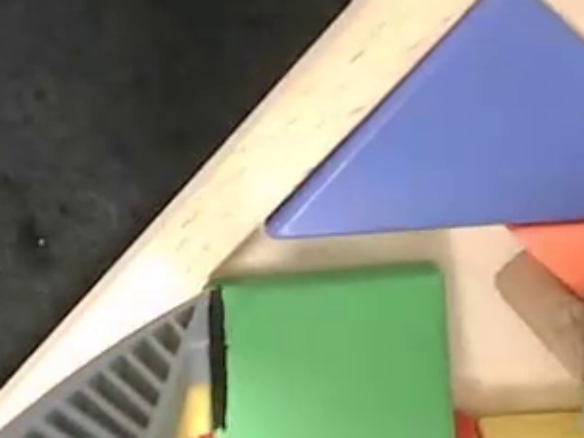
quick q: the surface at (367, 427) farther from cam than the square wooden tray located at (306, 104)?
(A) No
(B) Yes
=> (B)
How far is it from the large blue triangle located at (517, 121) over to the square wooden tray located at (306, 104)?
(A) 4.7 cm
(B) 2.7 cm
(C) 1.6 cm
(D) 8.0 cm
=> (B)
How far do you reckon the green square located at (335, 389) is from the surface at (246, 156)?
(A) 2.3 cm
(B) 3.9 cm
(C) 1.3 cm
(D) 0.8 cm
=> (B)
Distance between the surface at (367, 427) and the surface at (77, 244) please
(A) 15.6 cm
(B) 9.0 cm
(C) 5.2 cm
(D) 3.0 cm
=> (C)
